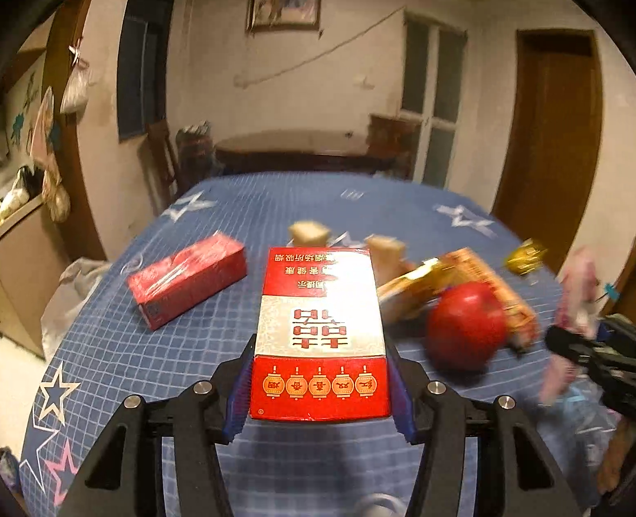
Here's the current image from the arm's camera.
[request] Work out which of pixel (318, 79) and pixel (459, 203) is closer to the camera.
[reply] I'd say pixel (459, 203).
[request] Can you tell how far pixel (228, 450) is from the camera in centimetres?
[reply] Close to 12.3 centimetres.
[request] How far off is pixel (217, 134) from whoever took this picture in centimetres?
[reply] I'd say 191.4 centimetres.
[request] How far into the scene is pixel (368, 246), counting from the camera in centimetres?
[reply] It's 24.1 centimetres away.
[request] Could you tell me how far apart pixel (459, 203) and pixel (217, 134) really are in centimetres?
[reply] The distance is about 207.5 centimetres.
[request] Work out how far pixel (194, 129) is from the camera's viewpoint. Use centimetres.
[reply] 162.4 centimetres, roughly.
